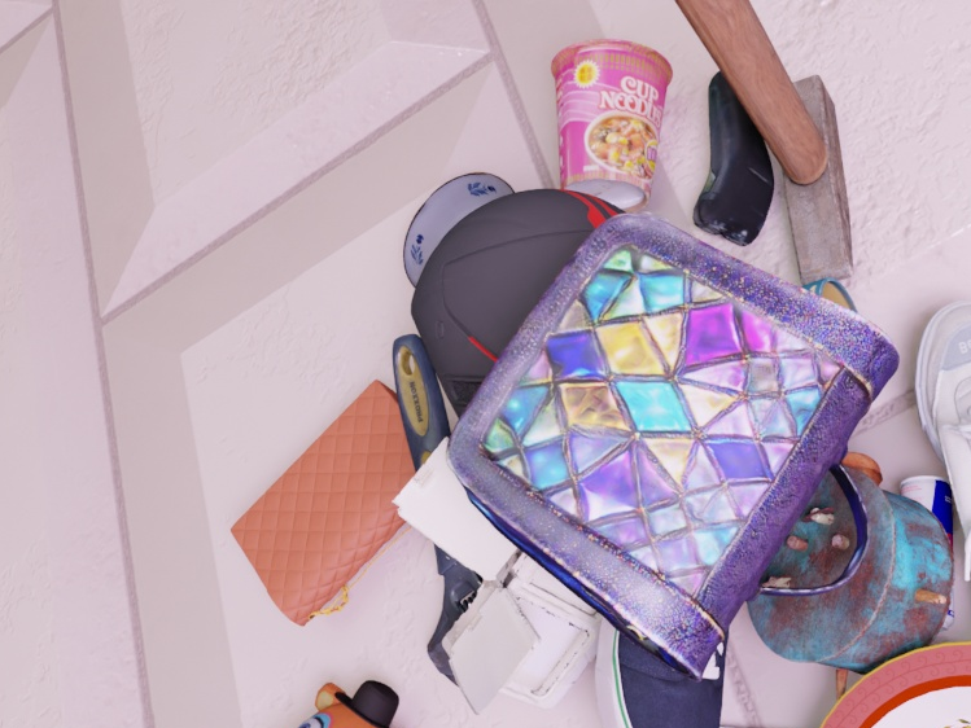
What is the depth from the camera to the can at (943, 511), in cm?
74.2
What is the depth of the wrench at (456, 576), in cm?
88.0
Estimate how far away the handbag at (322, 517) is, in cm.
94.3
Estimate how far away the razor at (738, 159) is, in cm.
90.1
